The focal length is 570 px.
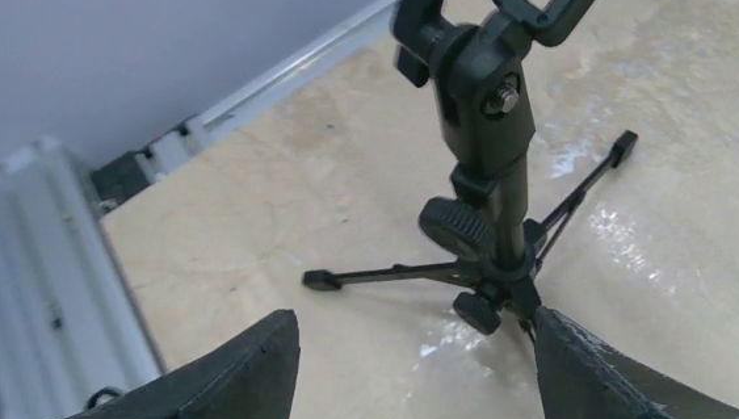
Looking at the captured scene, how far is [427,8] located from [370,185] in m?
0.216

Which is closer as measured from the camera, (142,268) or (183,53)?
(142,268)

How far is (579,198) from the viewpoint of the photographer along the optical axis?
30.3 cm

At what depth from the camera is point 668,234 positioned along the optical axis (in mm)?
286

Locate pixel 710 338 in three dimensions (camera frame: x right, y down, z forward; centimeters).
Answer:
(16.6, 6.2, 25.9)

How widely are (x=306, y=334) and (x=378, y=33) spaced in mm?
211

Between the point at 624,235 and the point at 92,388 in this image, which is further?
the point at 92,388

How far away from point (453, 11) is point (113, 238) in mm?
266

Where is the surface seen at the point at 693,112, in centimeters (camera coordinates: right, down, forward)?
(18.4, -5.5, 31.2)

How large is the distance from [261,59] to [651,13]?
27.5 cm

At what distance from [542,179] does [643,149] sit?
0.193 feet

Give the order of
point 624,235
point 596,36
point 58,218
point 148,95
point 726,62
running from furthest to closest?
point 148,95
point 58,218
point 596,36
point 726,62
point 624,235

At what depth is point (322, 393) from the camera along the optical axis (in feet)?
0.978

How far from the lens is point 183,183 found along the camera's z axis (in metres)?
0.382

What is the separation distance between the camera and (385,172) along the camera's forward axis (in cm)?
34.7

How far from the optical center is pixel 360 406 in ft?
0.951

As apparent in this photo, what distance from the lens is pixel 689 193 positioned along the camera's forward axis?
0.960 feet

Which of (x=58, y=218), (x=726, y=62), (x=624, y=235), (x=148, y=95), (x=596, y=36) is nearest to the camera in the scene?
(x=624, y=235)

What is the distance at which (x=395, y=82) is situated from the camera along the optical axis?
0.374 meters

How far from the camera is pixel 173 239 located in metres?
0.365

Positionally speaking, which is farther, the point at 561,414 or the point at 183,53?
the point at 183,53

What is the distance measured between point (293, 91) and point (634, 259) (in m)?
0.241

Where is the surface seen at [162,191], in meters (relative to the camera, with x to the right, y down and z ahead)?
(-0.134, -0.011, 0.384)
